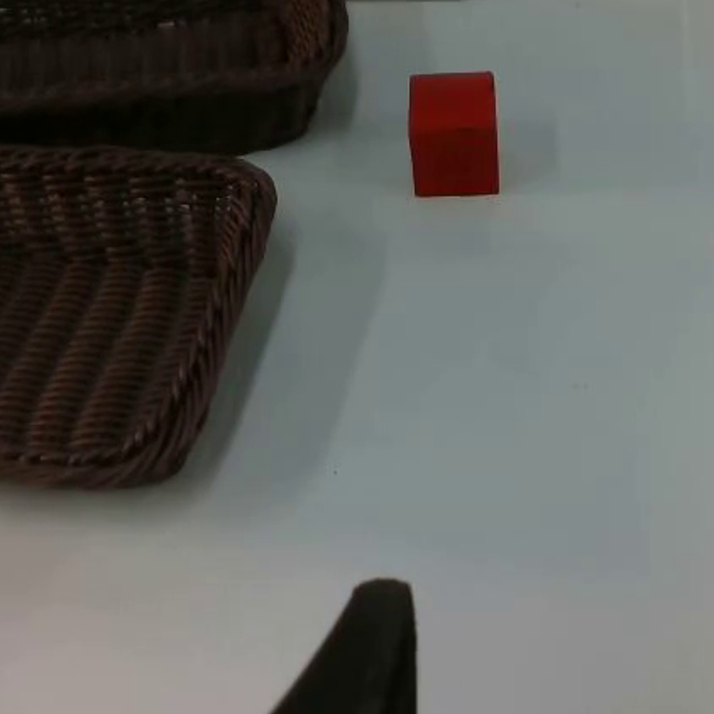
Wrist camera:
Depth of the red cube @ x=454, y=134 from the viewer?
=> Around 56 centimetres
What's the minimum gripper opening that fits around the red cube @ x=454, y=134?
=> Around 5 centimetres
